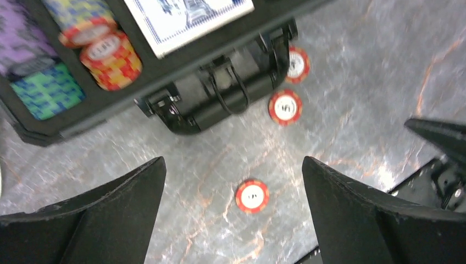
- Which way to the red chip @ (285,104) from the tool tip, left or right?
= right
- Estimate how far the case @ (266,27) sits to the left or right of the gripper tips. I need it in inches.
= right: 1.1
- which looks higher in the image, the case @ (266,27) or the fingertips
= the case @ (266,27)
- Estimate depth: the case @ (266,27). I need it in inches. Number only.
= 8.1
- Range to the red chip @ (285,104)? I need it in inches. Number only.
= 10.6
